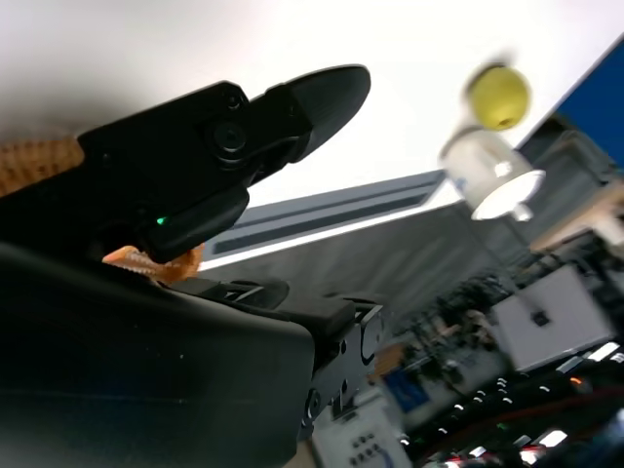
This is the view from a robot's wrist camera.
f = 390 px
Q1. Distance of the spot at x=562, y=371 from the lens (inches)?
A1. 173.8 inches

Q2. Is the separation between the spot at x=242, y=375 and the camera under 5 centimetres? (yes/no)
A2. no

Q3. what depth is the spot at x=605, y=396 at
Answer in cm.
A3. 401.6 centimetres

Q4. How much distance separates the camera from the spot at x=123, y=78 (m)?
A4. 0.251 metres

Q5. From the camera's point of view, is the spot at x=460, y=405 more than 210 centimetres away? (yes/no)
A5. yes

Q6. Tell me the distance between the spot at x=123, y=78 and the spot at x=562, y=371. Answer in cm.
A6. 539.9 centimetres

